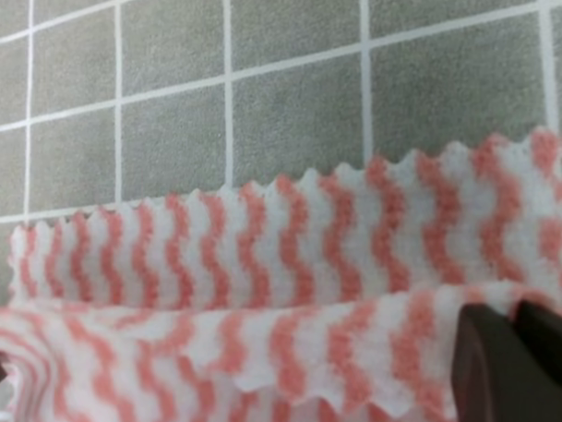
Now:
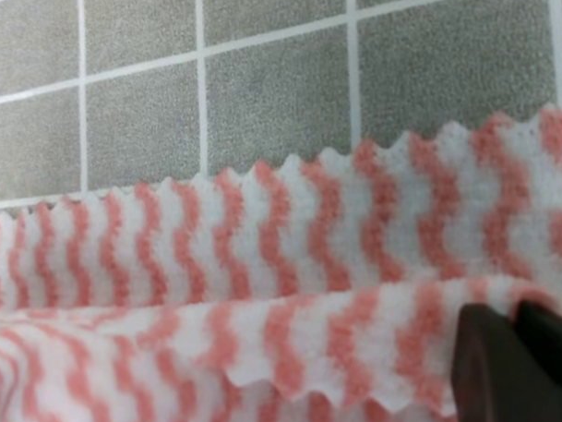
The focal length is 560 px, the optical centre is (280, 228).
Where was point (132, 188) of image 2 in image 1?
[163, 199]
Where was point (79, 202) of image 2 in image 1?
[114, 212]
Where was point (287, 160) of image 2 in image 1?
[306, 173]
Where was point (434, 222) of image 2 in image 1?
[437, 229]
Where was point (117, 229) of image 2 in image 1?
[149, 236]
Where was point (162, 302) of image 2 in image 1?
[189, 303]
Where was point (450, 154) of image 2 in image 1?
[453, 170]
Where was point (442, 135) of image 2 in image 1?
[445, 153]
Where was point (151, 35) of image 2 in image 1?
[183, 61]
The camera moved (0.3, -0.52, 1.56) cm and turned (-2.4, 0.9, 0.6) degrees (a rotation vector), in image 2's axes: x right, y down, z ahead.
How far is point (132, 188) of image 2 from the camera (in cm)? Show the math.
Same point in image 1: (163, 199)
Lens distortion: small
Without the rotation = (163, 199) rotated by (2.4, -0.9, -0.6) degrees = (153, 177)
Parallax in x = 153 - 132 = 21 px
Pixels from centre = 153 - 280 = -127 px
Depth = (focal length * move right - pixels from centre * move ahead) / parallax = (560 * 0.3 - (-127) * 1.56) / 21 = (168 - (-198.12)) / 21 = 366.12 / 21 = 17.4 cm
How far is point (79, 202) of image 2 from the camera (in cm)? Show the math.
Same point in image 1: (114, 212)
Lens distortion: small
Without the rotation = (114, 212) rotated by (2.4, -0.9, -0.6) degrees = (104, 190)
Parallax in x = 104 - 79 = 25 px
Pixels from centre = 104 - 280 = -176 px
Depth = (focal length * move right - pixels from centre * move ahead) / parallax = (560 * 0.3 - (-176) * 1.56) / 25 = (168 - (-274.56)) / 25 = 442.56 / 25 = 17.7 cm
